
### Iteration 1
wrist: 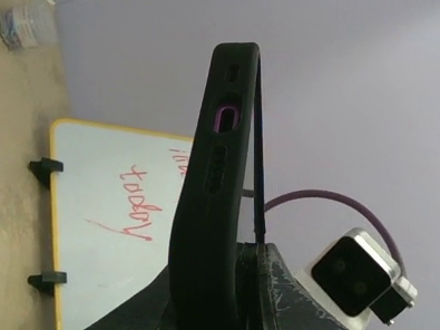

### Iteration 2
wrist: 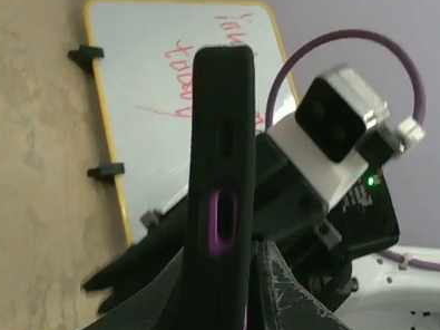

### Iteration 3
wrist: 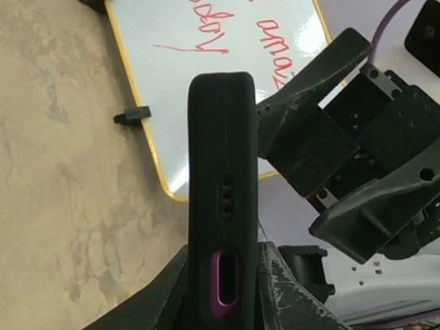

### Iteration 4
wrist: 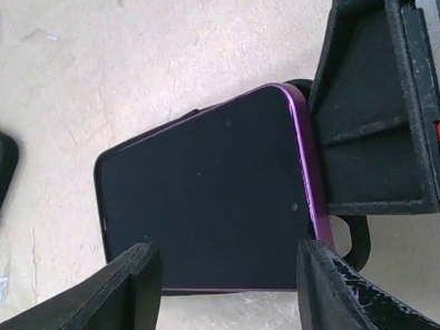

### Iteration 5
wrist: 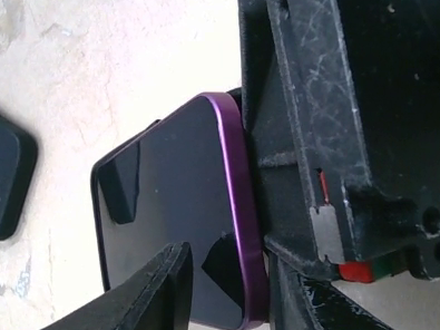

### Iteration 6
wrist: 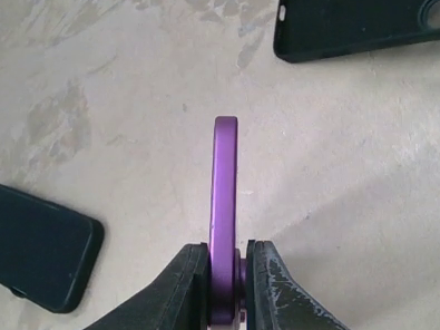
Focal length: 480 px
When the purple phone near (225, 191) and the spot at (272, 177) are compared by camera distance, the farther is the spot at (272, 177).
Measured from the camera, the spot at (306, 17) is 32.5 centimetres away.
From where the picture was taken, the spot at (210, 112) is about 35.8 centimetres away.
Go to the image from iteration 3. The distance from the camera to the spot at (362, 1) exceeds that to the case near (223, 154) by 62.9 centimetres.
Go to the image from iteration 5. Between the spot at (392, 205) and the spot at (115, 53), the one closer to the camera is the spot at (392, 205).
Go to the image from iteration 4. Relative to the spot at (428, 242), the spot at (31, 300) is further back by 9.1 centimetres.
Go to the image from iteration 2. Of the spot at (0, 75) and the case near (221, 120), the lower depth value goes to the case near (221, 120).
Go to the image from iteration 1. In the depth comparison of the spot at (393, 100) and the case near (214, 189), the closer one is the case near (214, 189).
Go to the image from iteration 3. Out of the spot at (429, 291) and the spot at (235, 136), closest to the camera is the spot at (235, 136).
